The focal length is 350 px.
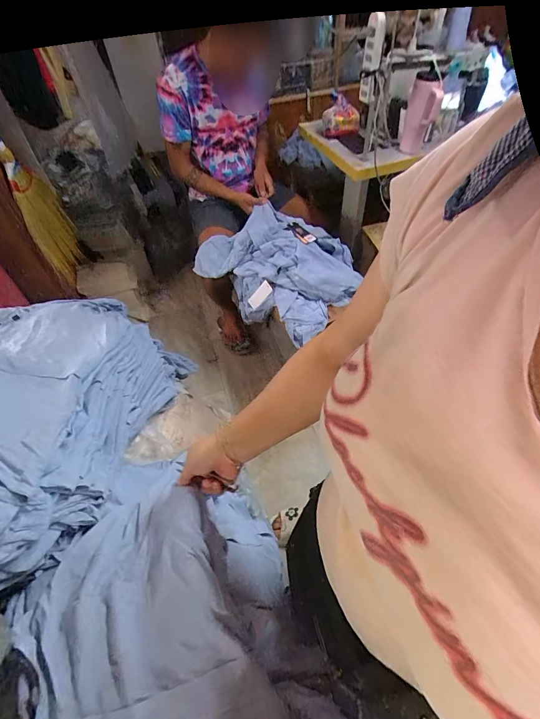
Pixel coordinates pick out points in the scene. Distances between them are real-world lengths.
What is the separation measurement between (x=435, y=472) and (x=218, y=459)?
1.102 feet

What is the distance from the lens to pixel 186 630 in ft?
1.376

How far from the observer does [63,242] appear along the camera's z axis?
5.423 ft

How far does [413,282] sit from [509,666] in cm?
20.2

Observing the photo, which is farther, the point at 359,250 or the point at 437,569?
the point at 359,250

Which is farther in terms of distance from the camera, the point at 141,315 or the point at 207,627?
the point at 141,315

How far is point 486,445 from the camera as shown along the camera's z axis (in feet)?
0.586

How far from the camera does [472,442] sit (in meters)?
0.184

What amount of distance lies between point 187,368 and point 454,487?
1223 mm

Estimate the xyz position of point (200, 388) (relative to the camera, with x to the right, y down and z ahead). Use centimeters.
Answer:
(-32.8, 13.7, 165.4)

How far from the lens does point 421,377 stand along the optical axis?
0.210 meters

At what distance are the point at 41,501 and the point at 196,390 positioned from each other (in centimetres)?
109.4

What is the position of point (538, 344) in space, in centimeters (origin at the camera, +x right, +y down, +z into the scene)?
(12.9, -0.7, 16.8)

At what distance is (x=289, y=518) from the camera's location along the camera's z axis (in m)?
1.151

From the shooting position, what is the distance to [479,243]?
0.194 metres

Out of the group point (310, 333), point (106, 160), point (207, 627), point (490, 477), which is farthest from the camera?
point (106, 160)

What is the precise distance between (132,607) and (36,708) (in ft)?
0.415

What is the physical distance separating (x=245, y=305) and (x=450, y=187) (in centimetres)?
115.9

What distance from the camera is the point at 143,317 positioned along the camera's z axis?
205.6cm

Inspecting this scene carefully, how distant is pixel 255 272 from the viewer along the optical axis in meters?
1.259

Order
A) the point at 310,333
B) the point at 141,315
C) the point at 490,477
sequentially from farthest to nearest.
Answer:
the point at 141,315 > the point at 310,333 > the point at 490,477

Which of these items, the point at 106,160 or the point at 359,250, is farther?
the point at 106,160

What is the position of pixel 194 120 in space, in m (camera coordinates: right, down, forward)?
(-0.289, -0.913, 1.336)
